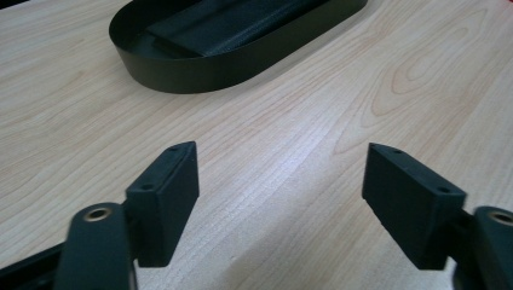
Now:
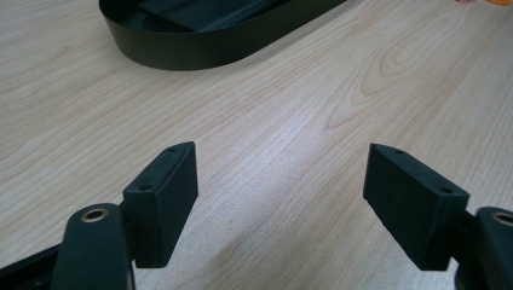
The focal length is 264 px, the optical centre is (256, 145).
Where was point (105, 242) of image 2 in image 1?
on the gripper
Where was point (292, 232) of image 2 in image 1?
[295, 270]
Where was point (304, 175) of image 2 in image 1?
[309, 207]
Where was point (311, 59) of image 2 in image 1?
[319, 78]
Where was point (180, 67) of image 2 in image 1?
[187, 90]
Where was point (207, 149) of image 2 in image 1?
[211, 178]
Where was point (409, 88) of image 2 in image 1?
[423, 108]
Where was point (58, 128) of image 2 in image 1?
[69, 157]
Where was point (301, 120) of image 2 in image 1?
[308, 145]
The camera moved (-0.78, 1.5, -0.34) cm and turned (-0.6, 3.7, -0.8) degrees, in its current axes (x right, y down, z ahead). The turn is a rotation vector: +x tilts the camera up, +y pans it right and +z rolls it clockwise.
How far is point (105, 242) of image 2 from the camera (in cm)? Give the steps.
In image 1: it moves with the camera, so can't triangulate
Depth by eye: about 5.4 cm
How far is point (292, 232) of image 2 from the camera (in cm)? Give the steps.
In image 1: (295, 270)
Lens distortion: small
Corrected for the turn = (295, 270) rotated by (0.6, -3.7, 0.8) degrees = (276, 266)
Disparity in y = 266 - 232 = 34 px
Pixels from centre = 266 - 145 = 121 px
Depth = (focal length * move down - pixels from centre * move ahead) / disparity = (264 * 1.5 - 121 * (-0.34)) / 34 = (396 - (-41.14)) / 34 = 437.14 / 34 = 12.9 cm
